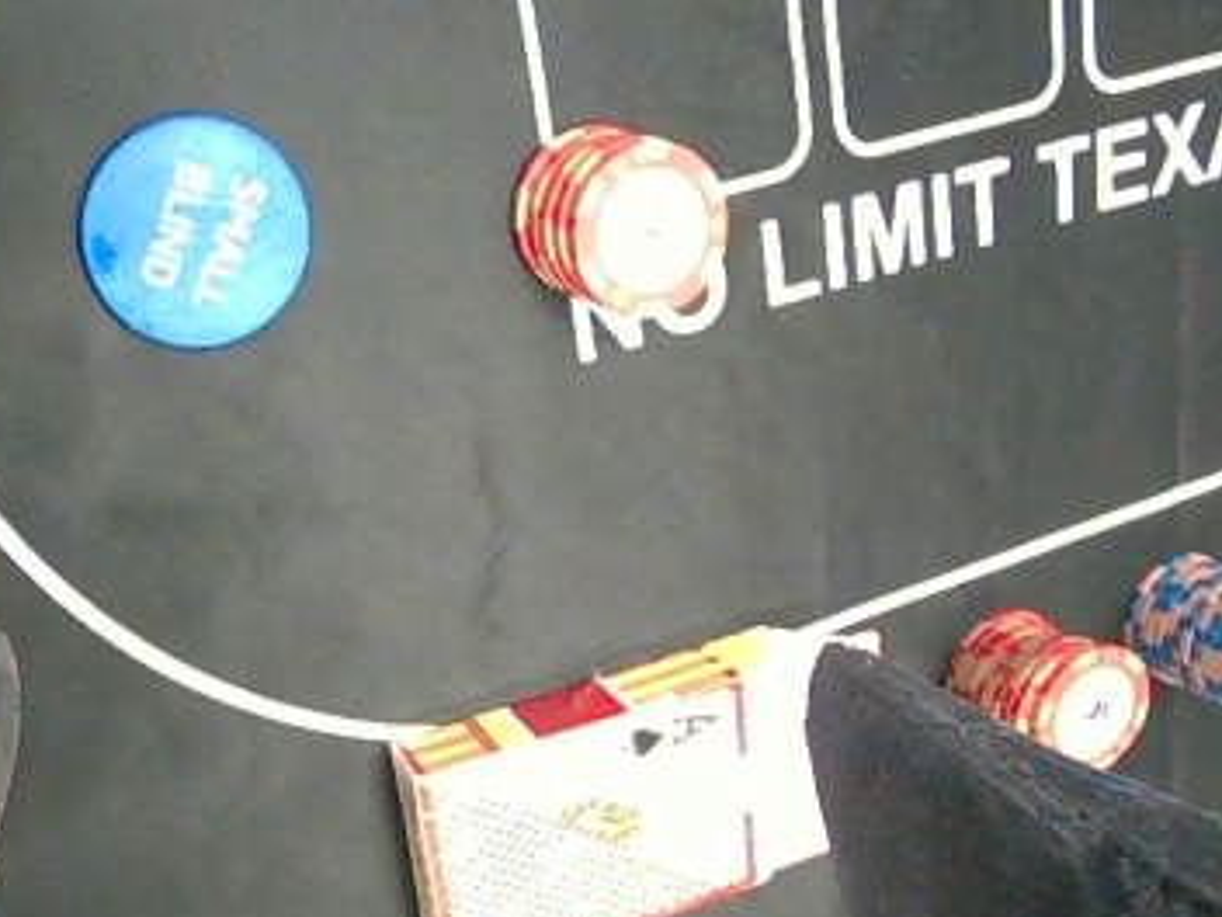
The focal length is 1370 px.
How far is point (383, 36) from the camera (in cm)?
29.6
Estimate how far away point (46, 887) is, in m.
0.325
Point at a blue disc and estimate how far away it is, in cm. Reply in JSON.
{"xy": [199, 230], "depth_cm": 29.1}
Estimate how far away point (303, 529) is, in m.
0.322
